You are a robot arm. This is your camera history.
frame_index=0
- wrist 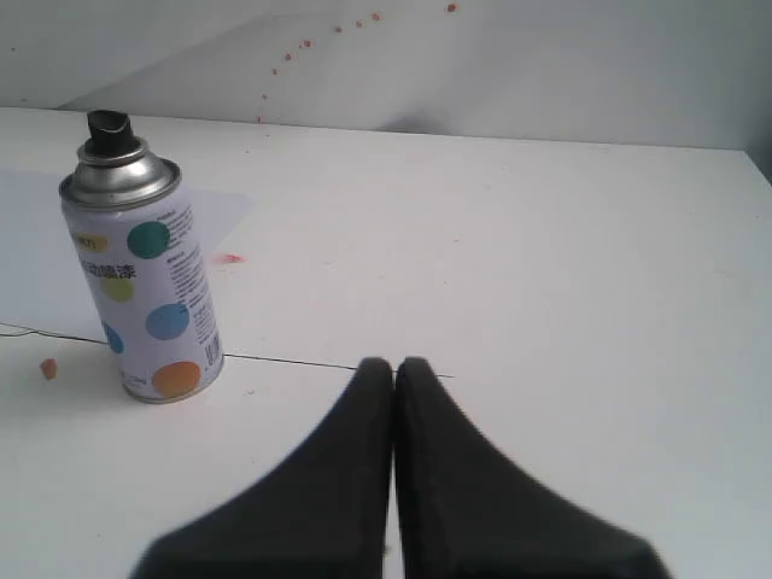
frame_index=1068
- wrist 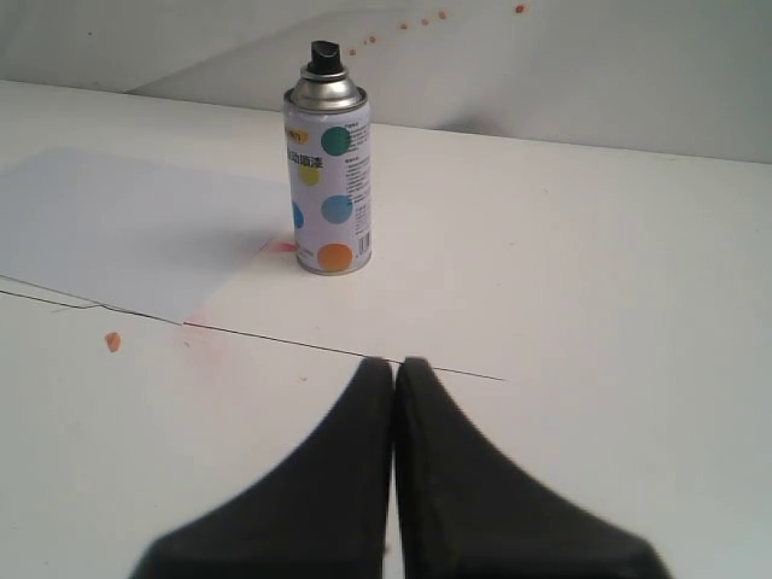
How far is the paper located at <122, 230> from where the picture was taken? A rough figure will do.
0.51 meters
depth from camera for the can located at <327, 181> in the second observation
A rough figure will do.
0.42 meters
